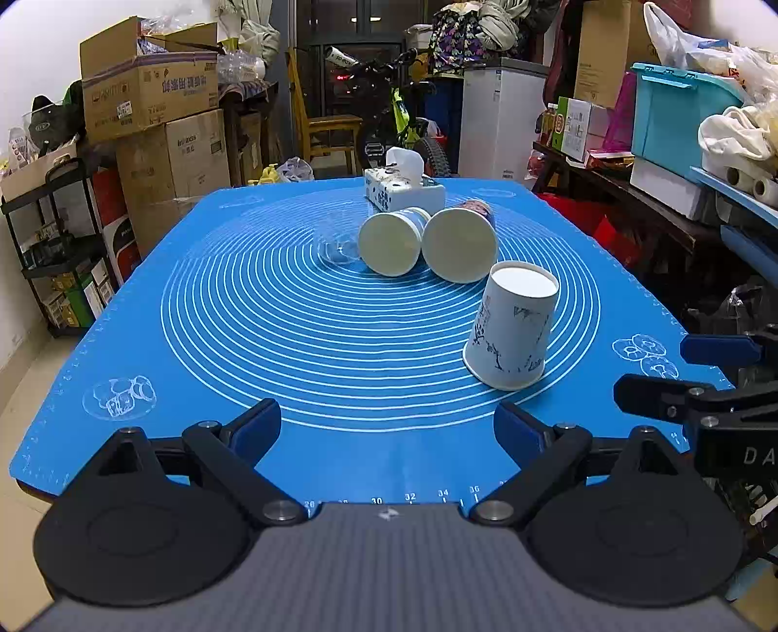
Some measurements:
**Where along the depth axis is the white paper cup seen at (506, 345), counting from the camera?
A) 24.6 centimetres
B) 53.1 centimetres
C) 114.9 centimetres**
A)

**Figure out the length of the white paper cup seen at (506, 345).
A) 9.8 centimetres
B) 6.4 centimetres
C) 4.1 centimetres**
A)

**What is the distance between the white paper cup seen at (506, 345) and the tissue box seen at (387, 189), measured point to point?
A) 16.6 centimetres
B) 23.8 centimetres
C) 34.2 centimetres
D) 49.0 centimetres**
C)

